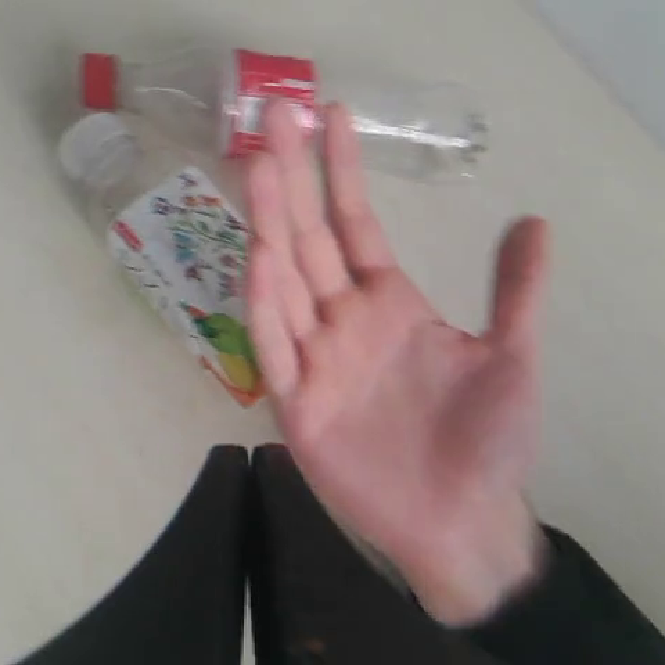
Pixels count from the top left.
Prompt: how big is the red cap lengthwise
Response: Around 1.2 in, longest side.

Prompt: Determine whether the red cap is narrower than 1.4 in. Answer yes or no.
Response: yes

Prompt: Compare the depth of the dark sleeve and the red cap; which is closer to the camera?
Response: That would be the dark sleeve.

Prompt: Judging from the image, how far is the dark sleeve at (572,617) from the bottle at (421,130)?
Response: 10.9 in

